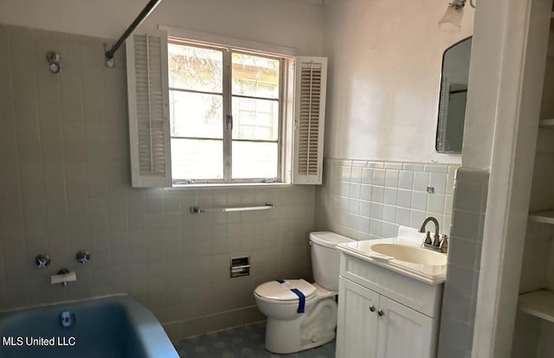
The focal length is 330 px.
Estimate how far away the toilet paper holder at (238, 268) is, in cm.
268.8
